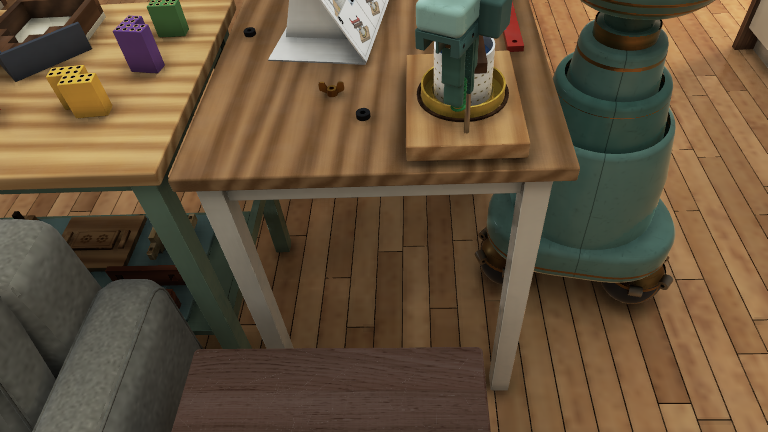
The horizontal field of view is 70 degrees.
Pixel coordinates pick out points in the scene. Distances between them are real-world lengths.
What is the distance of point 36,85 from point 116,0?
239.7cm

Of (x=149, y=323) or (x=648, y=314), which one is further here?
(x=648, y=314)

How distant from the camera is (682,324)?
148.5 cm

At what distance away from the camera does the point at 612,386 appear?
54.46 inches

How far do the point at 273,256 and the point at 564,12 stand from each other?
1.856m

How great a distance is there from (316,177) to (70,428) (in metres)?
0.495

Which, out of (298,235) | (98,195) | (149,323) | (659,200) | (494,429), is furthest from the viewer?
(98,195)

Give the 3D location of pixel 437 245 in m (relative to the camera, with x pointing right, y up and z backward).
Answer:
(0.167, -0.092, -1.727)

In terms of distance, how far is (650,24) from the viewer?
3.497 ft

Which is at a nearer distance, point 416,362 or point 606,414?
point 416,362

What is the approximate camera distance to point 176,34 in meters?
1.099

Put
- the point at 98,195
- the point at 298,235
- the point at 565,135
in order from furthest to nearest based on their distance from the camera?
the point at 98,195, the point at 298,235, the point at 565,135

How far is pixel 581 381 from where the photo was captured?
139.8 cm

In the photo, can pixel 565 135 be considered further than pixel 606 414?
No

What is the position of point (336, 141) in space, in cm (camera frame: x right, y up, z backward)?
(-7.6, 11.9, -88.2)

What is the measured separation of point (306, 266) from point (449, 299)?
17.73 inches

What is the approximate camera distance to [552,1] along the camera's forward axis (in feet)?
8.901

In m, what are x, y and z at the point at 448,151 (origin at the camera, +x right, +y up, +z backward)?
(0.095, 0.095, -0.813)

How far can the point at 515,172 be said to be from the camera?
814mm

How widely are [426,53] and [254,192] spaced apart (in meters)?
0.415

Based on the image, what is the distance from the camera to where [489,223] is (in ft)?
4.837

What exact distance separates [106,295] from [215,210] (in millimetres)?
234

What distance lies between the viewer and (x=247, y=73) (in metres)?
1.034
